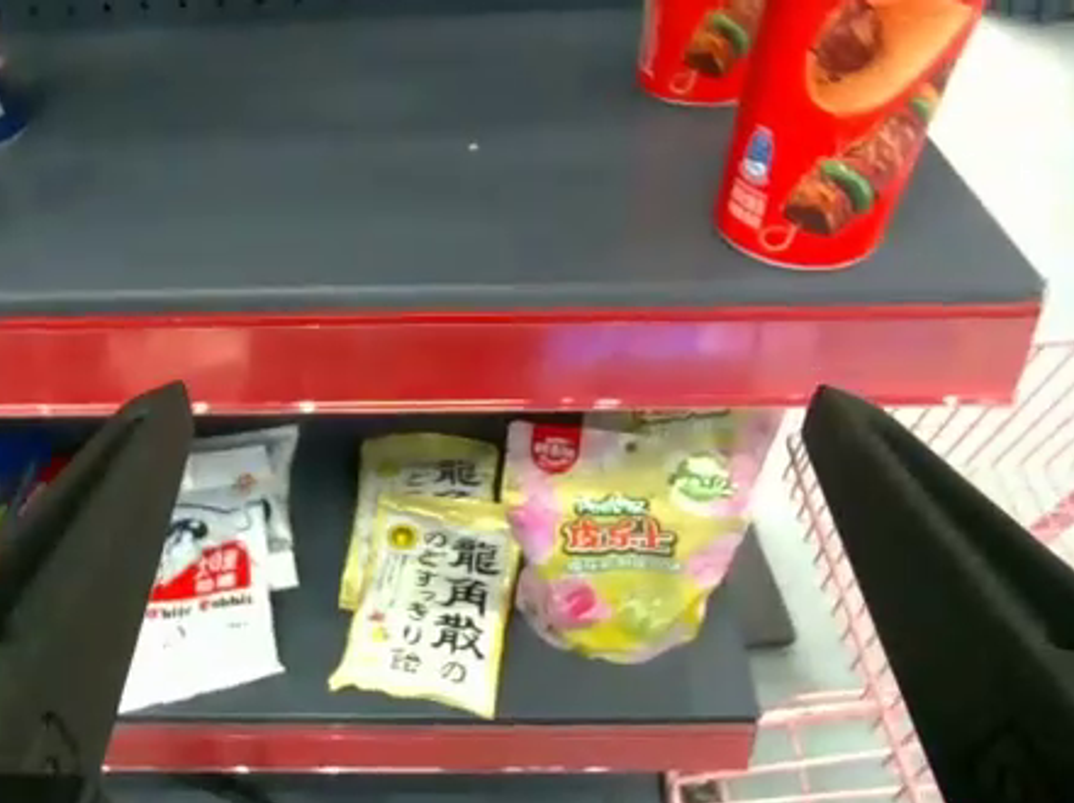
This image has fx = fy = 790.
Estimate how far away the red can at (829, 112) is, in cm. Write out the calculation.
True size ≈ 6.7 cm
Opposite edges: (748, 77), (920, 152)
Size in the image = √((920 − 748)² + (152 − 77)²) = 188 px
Distance from the camera = focal length × true size ÷ size in the image = 790 × 6.7 ÷ 188 = 28.2 cm
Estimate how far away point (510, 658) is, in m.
0.662
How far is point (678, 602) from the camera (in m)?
0.628
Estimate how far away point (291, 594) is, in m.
0.702
